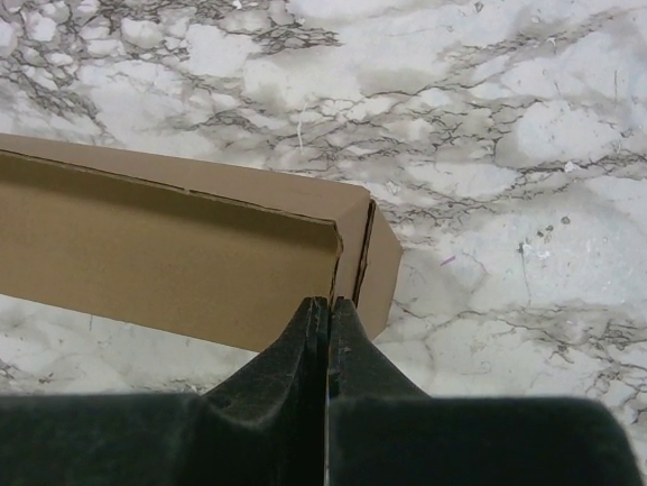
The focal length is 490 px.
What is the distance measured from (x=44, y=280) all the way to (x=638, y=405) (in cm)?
35.1

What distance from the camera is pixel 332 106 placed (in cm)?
36.5

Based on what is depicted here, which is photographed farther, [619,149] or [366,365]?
[619,149]

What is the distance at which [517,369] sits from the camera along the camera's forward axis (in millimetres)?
324

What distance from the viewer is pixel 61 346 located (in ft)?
1.302

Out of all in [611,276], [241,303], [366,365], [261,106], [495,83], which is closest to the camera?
[366,365]

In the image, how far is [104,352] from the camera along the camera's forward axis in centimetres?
38.8

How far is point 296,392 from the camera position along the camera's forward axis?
0.259ft

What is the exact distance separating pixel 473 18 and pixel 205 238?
277 millimetres

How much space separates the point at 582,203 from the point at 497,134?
7.5cm

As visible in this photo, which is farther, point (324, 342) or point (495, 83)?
point (495, 83)

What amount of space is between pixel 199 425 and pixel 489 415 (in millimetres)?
20

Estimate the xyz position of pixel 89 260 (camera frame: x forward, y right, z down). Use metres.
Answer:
(0.198, -0.093, 0.007)

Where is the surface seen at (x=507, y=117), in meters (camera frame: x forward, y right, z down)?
(0.337, 0.130, -0.089)

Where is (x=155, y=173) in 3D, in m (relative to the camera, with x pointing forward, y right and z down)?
(0.189, -0.064, -0.026)

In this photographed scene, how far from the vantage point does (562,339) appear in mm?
319

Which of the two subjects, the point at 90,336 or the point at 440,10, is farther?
the point at 90,336

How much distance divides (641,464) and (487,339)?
126 millimetres

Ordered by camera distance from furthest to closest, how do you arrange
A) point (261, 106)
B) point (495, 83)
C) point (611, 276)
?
point (261, 106), point (495, 83), point (611, 276)

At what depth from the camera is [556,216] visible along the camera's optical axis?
0.326 m

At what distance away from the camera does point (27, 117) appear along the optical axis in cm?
41.9

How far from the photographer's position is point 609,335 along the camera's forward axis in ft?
1.028

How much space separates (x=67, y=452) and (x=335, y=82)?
36.0 centimetres
